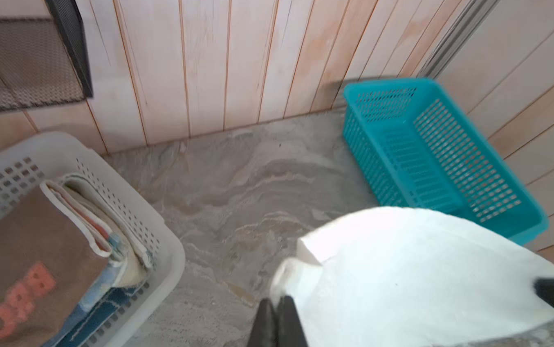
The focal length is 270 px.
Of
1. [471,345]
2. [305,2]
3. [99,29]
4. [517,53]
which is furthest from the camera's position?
[517,53]

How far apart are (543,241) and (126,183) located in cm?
84.1

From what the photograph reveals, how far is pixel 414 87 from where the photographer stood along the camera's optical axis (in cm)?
60.8

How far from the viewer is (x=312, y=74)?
55.2 centimetres

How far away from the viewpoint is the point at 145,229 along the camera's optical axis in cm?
34.3

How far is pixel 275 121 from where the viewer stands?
59.6 cm

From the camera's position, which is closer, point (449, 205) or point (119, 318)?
point (119, 318)

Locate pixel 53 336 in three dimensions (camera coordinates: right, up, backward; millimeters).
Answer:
(-240, -163, -307)

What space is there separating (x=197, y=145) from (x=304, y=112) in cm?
25.9

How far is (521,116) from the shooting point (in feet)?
1.92

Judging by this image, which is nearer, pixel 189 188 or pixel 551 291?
pixel 551 291

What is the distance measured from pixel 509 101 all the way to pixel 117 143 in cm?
80.8

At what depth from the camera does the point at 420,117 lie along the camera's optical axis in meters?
0.65

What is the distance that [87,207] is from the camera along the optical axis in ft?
1.16

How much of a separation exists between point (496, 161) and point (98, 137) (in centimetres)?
71.8

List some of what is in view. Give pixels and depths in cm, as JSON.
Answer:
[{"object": "white basket", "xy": [164, 243], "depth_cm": 33.0}]

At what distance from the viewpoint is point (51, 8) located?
0.17 metres

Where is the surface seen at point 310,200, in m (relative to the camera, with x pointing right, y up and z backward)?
(0.062, -0.046, -0.515)
